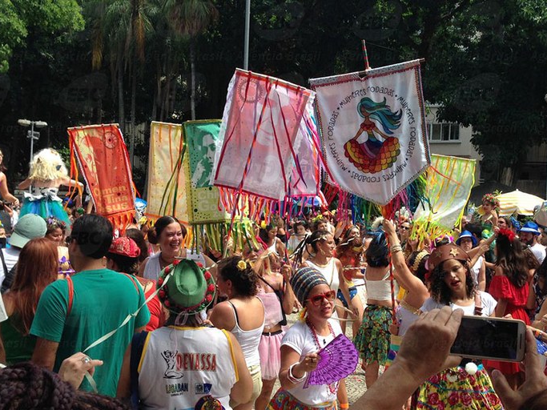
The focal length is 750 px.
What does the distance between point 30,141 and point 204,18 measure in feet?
35.8

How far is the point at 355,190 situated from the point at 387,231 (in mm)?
669

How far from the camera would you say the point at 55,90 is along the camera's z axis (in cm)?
3662

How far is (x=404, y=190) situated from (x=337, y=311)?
5.50 ft

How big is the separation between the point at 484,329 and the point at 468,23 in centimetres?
3079

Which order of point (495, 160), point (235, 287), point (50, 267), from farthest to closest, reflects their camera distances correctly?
point (495, 160) → point (235, 287) → point (50, 267)

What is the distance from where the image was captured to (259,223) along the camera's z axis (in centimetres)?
607

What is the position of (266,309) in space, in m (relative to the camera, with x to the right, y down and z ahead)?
(-0.06, 0.84, 6.05)

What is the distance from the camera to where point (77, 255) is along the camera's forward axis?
385 cm

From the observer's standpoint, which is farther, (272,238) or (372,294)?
(272,238)

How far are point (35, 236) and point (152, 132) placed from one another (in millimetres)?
1855

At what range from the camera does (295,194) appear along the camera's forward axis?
18.6ft

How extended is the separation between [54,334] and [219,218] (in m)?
2.28

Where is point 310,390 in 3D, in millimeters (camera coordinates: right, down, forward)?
(218, 1095, 4437)

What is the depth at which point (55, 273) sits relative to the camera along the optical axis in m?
4.15

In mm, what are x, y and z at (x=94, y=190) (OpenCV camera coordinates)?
(-1791, -149, 7506)

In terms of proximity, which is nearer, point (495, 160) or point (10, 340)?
point (10, 340)

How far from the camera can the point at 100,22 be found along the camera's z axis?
3528 cm

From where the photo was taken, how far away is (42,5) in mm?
29858

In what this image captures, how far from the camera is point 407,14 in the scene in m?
33.2

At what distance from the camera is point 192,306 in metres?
3.51

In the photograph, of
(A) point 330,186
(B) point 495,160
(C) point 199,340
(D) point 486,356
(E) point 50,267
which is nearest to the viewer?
(D) point 486,356

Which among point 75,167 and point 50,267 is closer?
point 50,267
